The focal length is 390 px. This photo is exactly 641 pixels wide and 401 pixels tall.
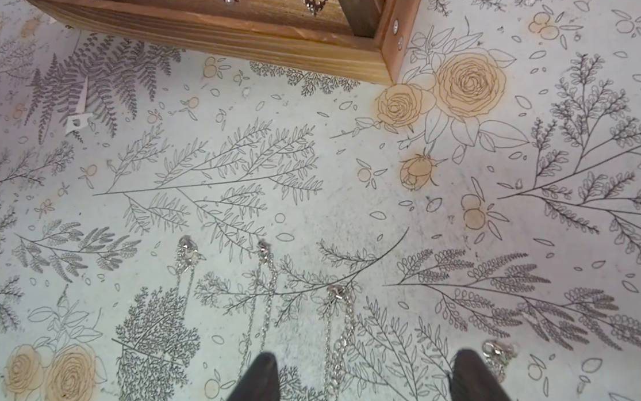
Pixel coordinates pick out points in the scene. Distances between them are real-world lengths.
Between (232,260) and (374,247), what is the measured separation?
0.082 metres

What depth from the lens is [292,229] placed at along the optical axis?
218mm

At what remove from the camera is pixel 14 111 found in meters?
0.322

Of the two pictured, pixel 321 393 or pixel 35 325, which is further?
pixel 35 325

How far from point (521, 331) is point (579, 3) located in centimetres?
15.9

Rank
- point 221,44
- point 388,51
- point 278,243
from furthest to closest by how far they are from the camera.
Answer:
point 221,44
point 278,243
point 388,51

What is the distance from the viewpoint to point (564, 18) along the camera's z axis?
0.184 metres

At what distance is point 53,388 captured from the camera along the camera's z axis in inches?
9.92

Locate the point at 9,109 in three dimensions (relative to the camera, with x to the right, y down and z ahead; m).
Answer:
(-0.241, -0.069, 0.325)

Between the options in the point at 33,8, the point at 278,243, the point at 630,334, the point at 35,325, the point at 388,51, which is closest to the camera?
the point at 630,334

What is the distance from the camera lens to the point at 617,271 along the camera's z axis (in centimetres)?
15.7

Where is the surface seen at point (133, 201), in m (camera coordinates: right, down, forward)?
(-0.118, -0.001, 0.262)

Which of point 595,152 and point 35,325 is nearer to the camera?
point 595,152

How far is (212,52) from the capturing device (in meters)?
0.264

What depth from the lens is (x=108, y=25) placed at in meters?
0.285

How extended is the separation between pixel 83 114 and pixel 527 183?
29.8 cm

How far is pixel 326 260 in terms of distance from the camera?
0.207 meters

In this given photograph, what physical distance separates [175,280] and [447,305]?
0.505 ft

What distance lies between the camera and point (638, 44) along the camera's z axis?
169 millimetres

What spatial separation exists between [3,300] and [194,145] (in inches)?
6.14

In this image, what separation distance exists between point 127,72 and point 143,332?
0.169m

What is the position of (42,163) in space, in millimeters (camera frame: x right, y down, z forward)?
(-197, -27, 298)

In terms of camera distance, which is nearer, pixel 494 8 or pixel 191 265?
pixel 494 8
